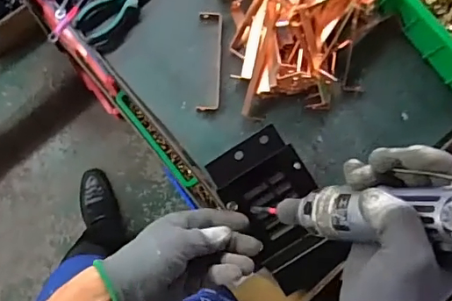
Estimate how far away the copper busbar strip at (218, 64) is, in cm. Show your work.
Edges: (211, 12), (208, 113)
True size ≈ 13.8 cm
Size in pixels = √((211 - 208)² + (113 - 12)²) = 101 px
Focal length ≈ 500 px
Depth = focal length · true size / size in pixels = 500 · 13.8 / 101 = 68.3 cm
